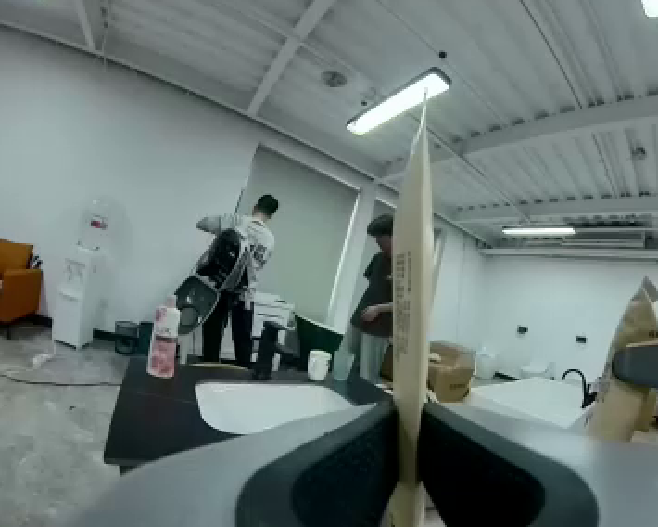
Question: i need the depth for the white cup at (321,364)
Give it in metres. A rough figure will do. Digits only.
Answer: 1.0

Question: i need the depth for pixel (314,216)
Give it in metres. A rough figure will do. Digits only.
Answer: 3.9

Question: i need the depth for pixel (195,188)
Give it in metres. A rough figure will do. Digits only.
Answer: 3.1

